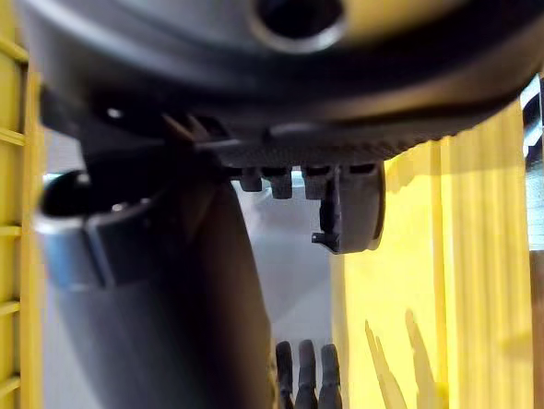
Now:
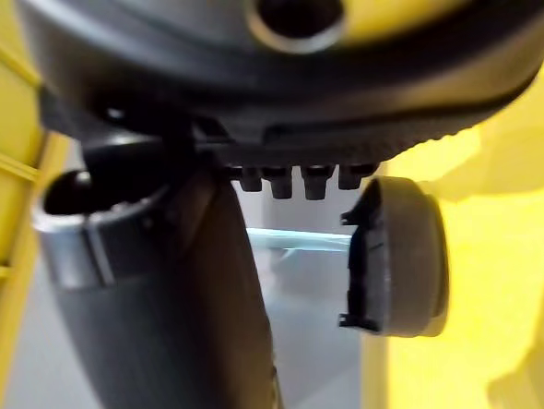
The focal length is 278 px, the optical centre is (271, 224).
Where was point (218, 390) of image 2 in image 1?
on the gripper
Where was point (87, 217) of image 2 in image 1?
on the gripper
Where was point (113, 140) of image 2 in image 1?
moved
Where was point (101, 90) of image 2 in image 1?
on the gripper
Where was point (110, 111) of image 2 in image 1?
on the gripper
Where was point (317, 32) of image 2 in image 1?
on the gripper
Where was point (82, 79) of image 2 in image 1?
on the gripper
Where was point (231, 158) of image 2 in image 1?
on the gripper
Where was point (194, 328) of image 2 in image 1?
on the gripper
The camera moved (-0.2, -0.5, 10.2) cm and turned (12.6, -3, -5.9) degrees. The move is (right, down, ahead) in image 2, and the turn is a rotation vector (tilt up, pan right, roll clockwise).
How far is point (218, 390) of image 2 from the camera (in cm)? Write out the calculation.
In image 1: it moves with the camera, so can't triangulate
Depth by eye ≈ 6.5 cm
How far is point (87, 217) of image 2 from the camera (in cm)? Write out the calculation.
In image 1: it moves with the camera, so can't triangulate
Depth by eye ≈ 4.7 cm
